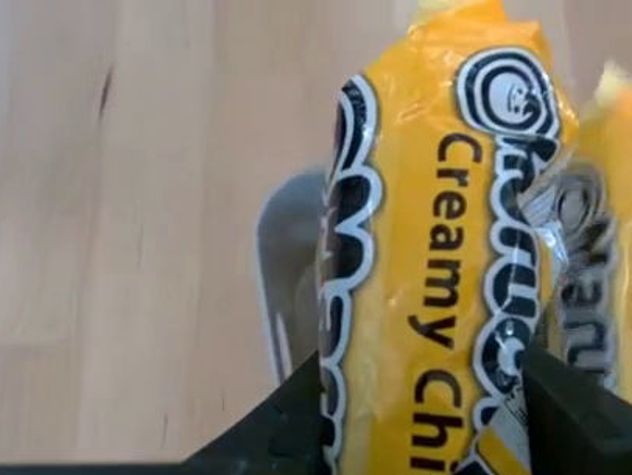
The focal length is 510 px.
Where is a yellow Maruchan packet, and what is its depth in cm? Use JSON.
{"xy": [456, 122], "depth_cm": 7.3}
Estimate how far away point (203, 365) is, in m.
0.223
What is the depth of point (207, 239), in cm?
23.7
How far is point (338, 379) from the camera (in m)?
0.071
